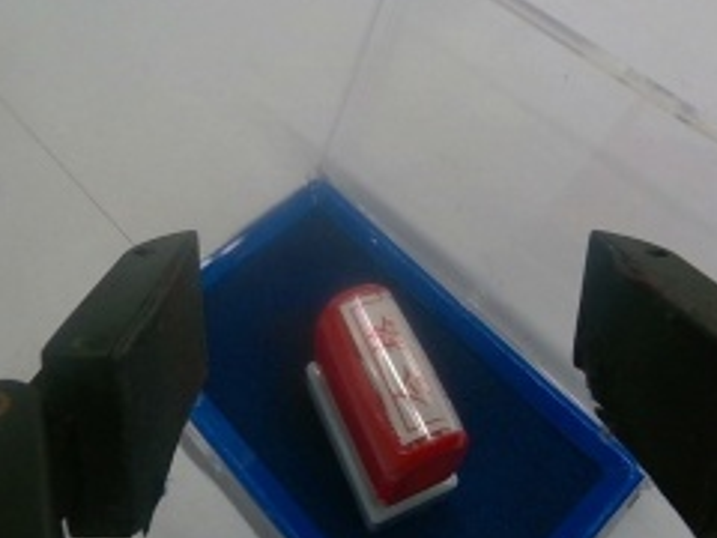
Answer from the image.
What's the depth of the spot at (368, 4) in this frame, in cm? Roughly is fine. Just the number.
29

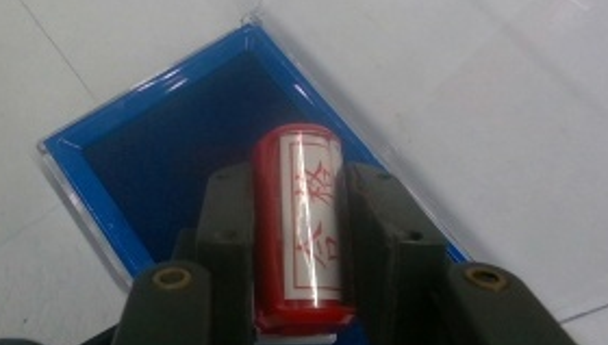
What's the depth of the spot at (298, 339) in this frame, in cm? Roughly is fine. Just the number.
12

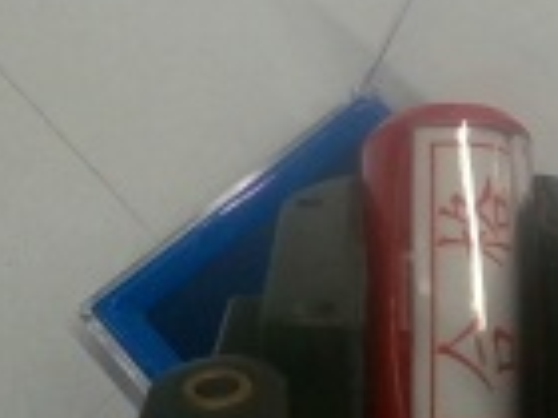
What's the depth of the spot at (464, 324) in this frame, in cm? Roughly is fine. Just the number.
9

